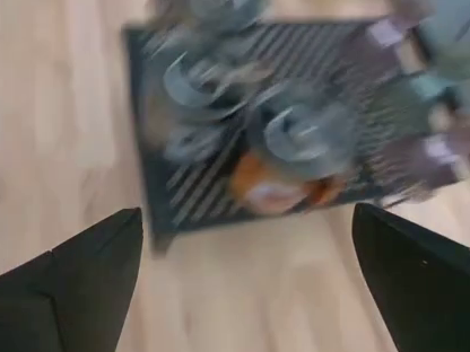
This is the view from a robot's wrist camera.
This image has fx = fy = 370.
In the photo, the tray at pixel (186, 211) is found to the left of the gripper.
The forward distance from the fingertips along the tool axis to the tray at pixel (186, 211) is 17.5 cm.
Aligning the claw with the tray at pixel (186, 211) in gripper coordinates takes 3.7 cm left and 9.5 cm down.
